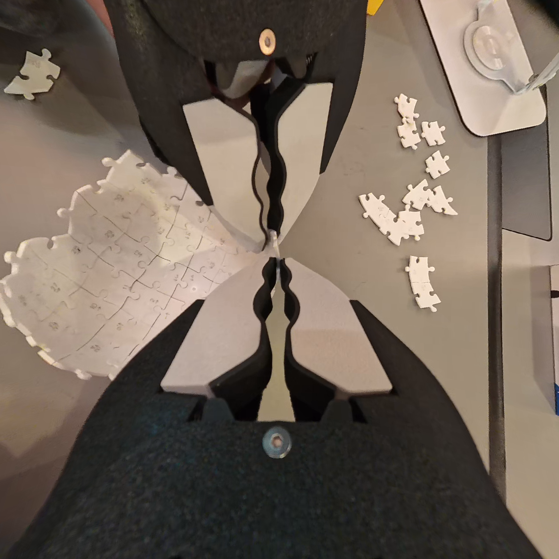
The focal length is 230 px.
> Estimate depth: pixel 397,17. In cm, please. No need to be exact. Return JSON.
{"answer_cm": 30}
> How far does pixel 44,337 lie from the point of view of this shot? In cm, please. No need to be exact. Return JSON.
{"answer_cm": 12}
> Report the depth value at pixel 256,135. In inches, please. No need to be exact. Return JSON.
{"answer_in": 4}
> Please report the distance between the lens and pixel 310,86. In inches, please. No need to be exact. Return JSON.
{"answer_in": 4}
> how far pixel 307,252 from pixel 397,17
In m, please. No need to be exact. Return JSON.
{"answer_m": 0.33}
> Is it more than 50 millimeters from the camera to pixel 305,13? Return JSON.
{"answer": true}
